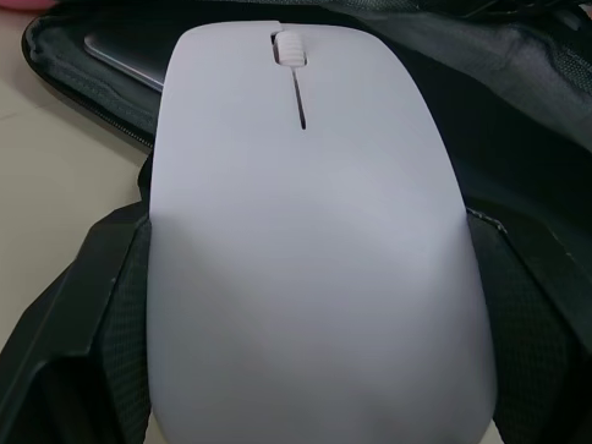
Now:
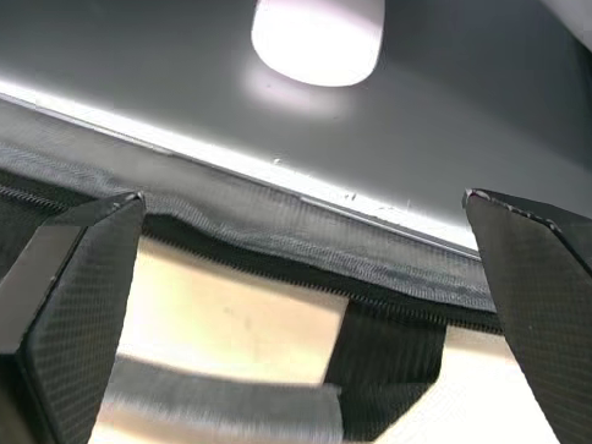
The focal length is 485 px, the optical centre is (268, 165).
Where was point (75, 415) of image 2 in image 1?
on the gripper
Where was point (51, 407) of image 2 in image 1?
on the gripper
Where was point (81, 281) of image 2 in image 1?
on the gripper
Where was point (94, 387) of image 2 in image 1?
on the gripper
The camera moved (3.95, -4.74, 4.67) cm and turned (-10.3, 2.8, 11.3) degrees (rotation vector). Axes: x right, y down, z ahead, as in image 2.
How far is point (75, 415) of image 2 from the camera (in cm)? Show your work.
In image 1: it moves with the camera, so can't triangulate
Estimated depth ≈ 6.7 cm
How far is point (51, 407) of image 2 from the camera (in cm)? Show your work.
In image 1: it moves with the camera, so can't triangulate
Estimated depth ≈ 6.1 cm
